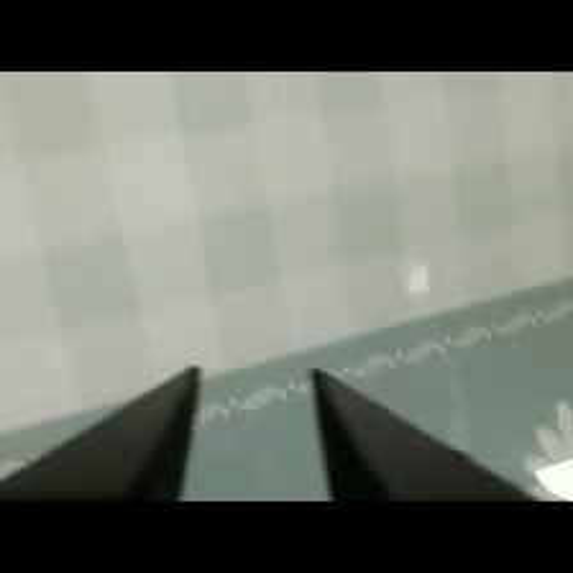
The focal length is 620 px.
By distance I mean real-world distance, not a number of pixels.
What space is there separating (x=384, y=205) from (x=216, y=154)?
10.1 cm

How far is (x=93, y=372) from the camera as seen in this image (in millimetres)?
310

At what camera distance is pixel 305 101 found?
0.327 metres

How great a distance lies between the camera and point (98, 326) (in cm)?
30.9

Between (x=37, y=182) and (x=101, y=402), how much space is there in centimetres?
11.3

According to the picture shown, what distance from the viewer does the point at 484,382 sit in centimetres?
38.5

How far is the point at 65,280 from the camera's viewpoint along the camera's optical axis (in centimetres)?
30.1

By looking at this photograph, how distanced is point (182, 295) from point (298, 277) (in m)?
0.064

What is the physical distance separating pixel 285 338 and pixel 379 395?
0.229ft

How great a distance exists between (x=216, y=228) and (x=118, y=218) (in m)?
0.050

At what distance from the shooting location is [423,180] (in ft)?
1.166

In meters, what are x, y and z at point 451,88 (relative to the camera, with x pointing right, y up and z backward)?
(0.106, 0.120, -0.353)

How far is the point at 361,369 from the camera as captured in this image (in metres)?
0.358

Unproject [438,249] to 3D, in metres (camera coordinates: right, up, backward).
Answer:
(0.102, 0.028, -0.364)

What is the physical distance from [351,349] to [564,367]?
0.155m

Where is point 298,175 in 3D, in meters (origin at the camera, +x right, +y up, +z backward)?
(0.017, 0.065, -0.331)

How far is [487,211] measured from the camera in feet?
1.218

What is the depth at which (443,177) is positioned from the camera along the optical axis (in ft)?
1.178
